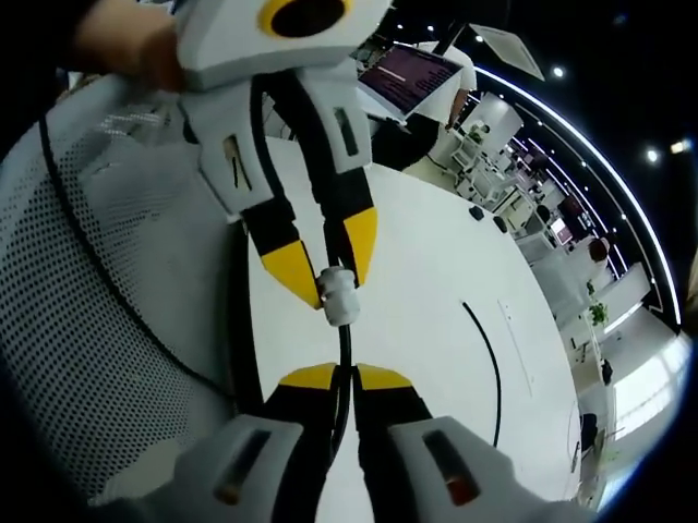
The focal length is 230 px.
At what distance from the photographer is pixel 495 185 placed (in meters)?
2.492

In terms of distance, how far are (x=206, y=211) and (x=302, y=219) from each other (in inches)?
5.88

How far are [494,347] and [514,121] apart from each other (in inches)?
252.10

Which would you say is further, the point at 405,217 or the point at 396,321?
the point at 405,217

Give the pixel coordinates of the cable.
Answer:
[344,344]

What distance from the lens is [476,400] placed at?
0.972 feet

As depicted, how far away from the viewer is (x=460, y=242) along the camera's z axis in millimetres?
579

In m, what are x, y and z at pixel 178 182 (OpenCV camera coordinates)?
(-0.268, -0.128, 0.273)

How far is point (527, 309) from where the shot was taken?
59.3 centimetres

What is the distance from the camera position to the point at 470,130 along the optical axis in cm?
374.8

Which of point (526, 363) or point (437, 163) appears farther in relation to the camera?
point (437, 163)

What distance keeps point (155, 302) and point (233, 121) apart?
8.53 inches

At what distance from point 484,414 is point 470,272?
336mm

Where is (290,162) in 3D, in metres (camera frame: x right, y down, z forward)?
(-0.119, -0.206, 0.428)

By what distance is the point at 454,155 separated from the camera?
11.772 ft

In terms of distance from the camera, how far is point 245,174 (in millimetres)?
86

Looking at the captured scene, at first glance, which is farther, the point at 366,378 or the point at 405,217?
the point at 405,217

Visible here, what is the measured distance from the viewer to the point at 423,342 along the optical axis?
1.051ft
